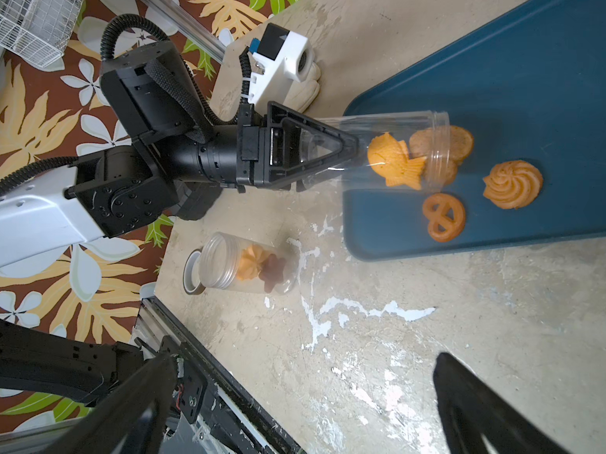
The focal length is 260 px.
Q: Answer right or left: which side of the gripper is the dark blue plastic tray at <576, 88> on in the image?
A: Right
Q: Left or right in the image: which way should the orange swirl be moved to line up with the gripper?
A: Left
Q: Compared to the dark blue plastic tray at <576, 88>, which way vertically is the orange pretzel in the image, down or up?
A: Down
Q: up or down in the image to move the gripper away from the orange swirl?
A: Down
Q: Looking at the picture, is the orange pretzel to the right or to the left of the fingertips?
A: Right
